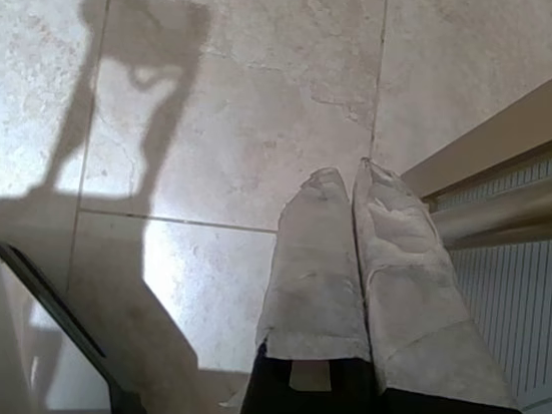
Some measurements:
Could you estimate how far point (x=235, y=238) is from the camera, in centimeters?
75.7
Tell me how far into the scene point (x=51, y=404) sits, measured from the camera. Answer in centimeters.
49.4
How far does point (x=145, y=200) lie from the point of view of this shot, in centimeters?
75.6
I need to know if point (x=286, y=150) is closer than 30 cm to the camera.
no
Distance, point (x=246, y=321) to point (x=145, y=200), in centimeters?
18.3
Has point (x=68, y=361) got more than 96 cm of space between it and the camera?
no
